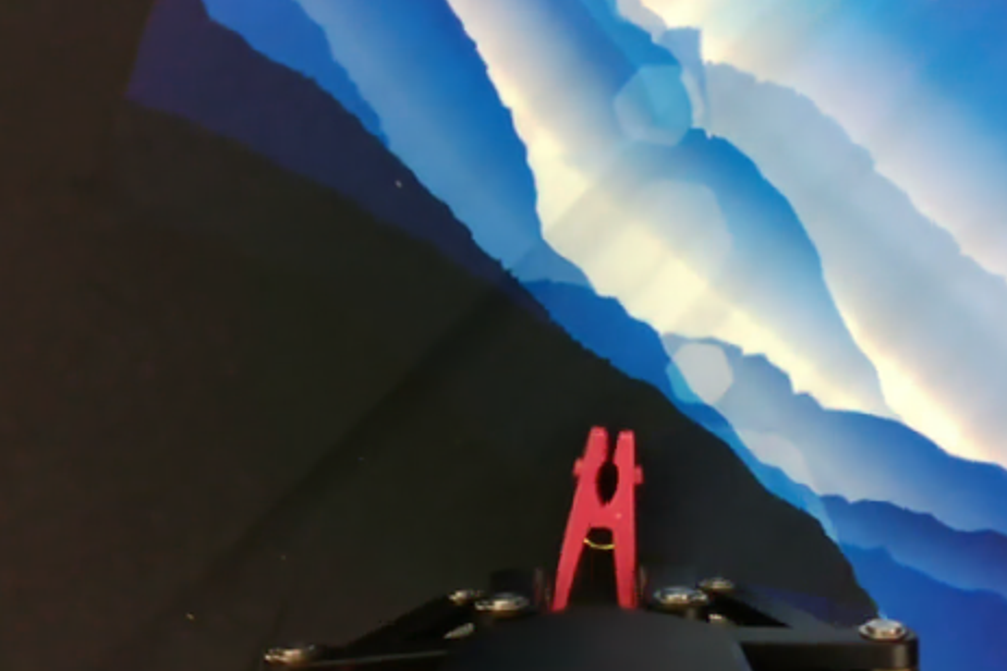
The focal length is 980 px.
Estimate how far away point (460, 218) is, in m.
0.301
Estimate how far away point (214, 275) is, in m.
0.303
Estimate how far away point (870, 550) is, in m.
0.283
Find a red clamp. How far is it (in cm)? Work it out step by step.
Pixel: (598, 513)
Endpoints: (569, 518), (634, 528)
Size in the image = √((634 − 569)² + (528 − 518)²) = 66 px
Actual size ≈ 1.9 cm
Distance from the camera = focal length × actual size ÷ size in the image = 980 × 1.9 ÷ 66 = 28.2 cm
